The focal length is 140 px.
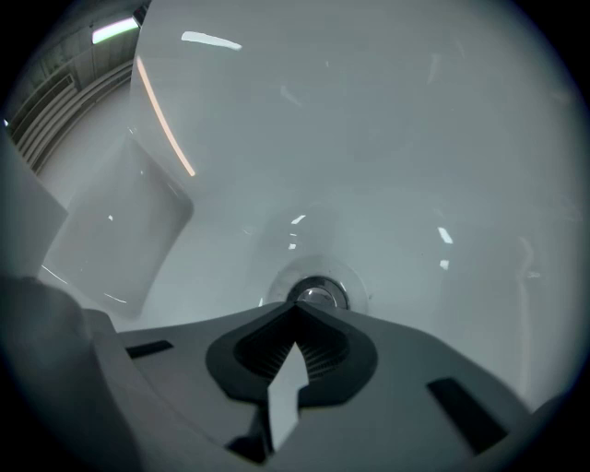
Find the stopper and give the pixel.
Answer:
(317,296)

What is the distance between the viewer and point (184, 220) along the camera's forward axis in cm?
43.7

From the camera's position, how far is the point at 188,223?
429mm

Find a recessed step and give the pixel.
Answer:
(121, 230)

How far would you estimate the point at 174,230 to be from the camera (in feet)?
1.401

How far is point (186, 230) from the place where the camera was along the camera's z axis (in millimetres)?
419

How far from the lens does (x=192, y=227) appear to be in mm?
419

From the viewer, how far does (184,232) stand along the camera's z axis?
0.415 meters

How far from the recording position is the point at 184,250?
38.6 cm
